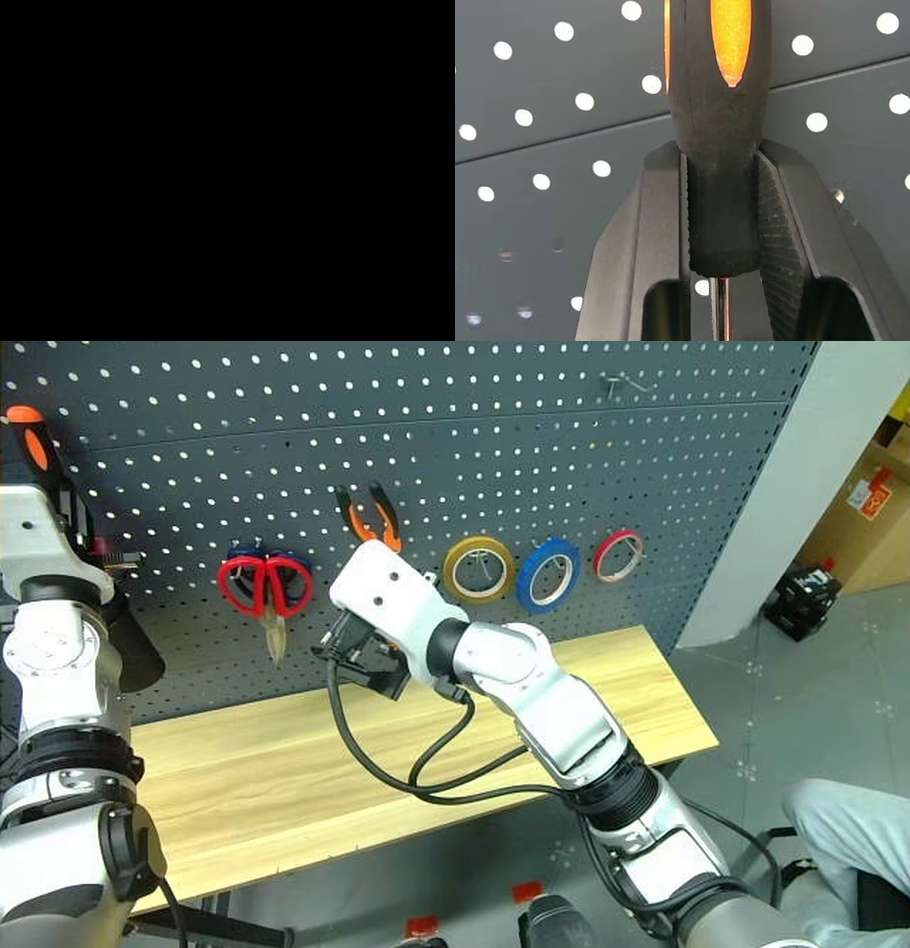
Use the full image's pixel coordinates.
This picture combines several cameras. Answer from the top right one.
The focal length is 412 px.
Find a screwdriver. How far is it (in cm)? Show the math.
Location: (718, 61)
Opposite edges: (675, 124), (761, 124)
Span in the image = 761 - 675 = 86 px
Real span ≈ 1.8 cm
Depth = focal length · real span / span in the image = 412 · 1.8 / 86 = 8.6 cm
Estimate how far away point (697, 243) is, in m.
0.083
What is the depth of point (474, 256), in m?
0.153
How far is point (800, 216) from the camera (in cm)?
6.7
